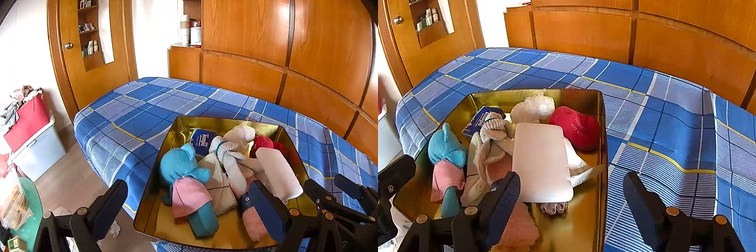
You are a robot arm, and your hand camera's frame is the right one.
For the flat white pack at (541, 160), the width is 2.2 inches.
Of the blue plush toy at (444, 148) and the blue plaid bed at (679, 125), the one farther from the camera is the blue plaid bed.
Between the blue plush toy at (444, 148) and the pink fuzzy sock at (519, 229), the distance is 6.1 inches.
